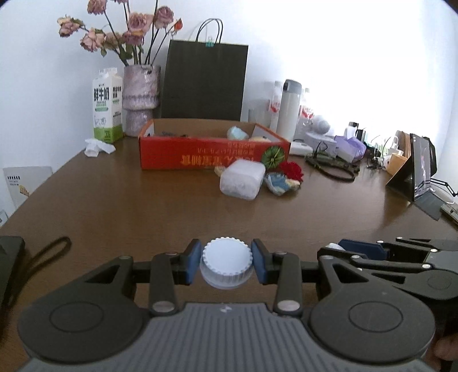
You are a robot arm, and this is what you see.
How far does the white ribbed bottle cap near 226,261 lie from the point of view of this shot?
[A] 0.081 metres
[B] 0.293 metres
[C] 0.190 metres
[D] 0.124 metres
D

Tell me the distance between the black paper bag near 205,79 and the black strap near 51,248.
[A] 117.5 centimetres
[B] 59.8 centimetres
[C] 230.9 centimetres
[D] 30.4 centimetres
B

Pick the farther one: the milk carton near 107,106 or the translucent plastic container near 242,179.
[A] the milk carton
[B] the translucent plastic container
A

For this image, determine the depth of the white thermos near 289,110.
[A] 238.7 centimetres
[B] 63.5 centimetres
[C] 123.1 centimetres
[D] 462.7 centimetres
B

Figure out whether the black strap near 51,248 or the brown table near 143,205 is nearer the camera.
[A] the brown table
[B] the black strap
B

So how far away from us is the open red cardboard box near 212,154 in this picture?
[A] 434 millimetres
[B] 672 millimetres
A

